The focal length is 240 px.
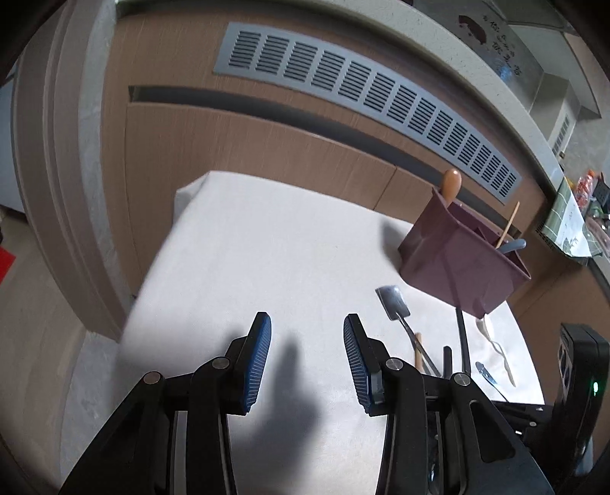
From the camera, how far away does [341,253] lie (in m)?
0.272

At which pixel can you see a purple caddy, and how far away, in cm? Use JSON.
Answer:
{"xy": [458, 263], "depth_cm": 23.6}

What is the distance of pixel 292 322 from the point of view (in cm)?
18.7

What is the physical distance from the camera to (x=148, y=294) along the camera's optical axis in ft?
0.513

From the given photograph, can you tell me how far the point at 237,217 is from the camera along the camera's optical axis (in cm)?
25.6

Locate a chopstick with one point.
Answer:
(509,225)

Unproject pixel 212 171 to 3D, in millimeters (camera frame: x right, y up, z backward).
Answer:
(-141, 131, -320)

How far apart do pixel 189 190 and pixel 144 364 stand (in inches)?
11.06

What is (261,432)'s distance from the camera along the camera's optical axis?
0.385 feet

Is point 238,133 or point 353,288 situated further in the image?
point 238,133

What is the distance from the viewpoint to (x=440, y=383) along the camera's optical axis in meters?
0.070

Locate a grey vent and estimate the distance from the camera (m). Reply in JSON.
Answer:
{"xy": [362, 88], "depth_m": 0.249}

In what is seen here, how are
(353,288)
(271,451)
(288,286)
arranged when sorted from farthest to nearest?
(353,288)
(288,286)
(271,451)

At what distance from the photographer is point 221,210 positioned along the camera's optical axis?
25.5 centimetres

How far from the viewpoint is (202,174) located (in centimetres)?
32.5

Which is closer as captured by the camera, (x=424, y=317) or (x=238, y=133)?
(x=424, y=317)

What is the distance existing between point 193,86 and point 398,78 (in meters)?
0.281

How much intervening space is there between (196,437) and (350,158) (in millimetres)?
355

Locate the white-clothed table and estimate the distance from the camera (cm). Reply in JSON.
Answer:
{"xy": [248, 267], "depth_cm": 21.3}

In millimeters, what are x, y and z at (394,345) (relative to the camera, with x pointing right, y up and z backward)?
(84, -84, -202)

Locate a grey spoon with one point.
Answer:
(513, 248)

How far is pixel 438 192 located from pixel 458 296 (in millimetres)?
140

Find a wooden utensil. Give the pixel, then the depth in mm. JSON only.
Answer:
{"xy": [452, 183], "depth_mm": 246}
